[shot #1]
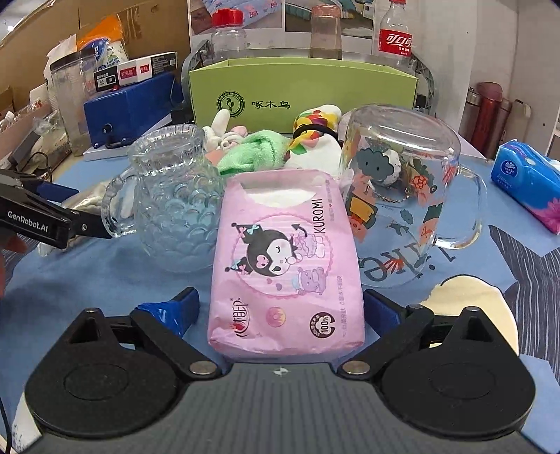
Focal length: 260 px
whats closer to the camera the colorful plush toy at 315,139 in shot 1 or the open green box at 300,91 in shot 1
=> the colorful plush toy
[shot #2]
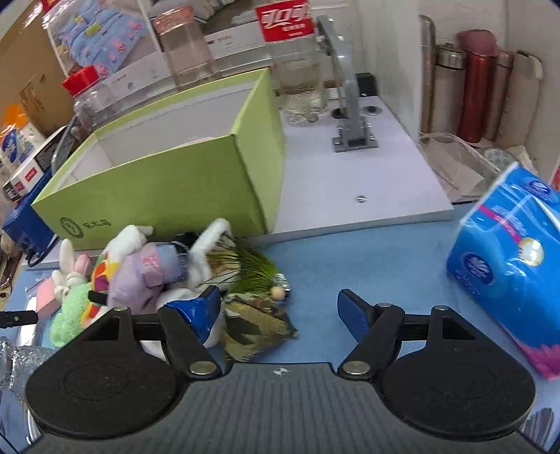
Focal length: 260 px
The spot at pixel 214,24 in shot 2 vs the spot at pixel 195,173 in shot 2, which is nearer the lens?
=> the spot at pixel 195,173 in shot 2
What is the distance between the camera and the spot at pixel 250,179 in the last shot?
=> around 16.5 cm
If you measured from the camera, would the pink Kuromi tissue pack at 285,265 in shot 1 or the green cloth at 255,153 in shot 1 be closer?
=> the pink Kuromi tissue pack
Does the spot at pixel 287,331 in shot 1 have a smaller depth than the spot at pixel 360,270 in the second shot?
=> yes
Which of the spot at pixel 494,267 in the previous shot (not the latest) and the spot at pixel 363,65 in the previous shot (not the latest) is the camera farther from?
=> the spot at pixel 363,65 in the previous shot (not the latest)
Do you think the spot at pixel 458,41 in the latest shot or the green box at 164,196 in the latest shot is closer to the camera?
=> the green box at 164,196 in the latest shot
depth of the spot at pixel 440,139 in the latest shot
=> around 37.8 cm
